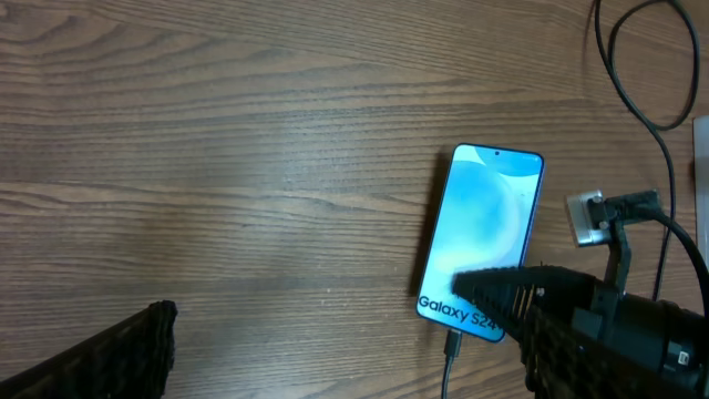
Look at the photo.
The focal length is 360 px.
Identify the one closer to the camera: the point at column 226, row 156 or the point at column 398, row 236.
The point at column 226, row 156.
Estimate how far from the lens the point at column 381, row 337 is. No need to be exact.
About 325 millimeters.
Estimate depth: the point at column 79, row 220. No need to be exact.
About 254 millimeters.
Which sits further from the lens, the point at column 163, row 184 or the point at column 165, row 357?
The point at column 163, row 184.
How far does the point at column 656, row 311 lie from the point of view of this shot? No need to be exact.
About 231 millimeters.
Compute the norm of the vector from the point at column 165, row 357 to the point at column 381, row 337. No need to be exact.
About 259 millimeters.
